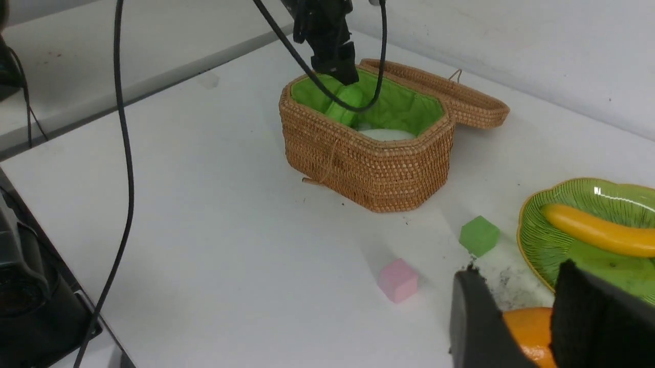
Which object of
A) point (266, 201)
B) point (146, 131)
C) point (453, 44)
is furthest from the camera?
point (453, 44)

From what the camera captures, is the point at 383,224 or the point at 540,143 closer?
the point at 383,224

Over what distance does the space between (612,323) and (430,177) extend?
1.983 ft

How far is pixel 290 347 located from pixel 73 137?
66.2 centimetres

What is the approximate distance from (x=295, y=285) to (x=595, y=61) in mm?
645

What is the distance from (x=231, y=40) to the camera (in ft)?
4.065

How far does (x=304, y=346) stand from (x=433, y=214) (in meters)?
0.278

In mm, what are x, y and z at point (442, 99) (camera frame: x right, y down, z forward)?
(163, -143, 718)

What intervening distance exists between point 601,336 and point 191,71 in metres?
1.208

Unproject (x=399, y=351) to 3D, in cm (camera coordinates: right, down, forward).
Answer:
(7.1, 18.2, 53.2)

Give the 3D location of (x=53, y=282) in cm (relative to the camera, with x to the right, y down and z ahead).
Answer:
(-32.0, 10.2, 52.6)

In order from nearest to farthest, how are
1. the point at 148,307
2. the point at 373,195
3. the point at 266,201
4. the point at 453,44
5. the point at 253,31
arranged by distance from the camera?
the point at 148,307
the point at 373,195
the point at 266,201
the point at 453,44
the point at 253,31

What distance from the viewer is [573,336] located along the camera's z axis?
100 mm

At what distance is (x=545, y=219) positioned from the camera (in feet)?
2.093

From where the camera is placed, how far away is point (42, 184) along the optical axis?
32.01 inches

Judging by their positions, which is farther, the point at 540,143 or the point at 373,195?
the point at 540,143

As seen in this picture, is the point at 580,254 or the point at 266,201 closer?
the point at 580,254

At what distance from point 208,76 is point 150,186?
15.31 inches

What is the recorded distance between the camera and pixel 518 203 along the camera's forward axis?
0.699 metres

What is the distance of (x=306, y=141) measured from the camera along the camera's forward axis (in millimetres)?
716

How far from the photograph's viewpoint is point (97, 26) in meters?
1.378

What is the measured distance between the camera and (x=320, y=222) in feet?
2.282

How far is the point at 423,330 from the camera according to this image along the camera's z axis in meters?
0.549
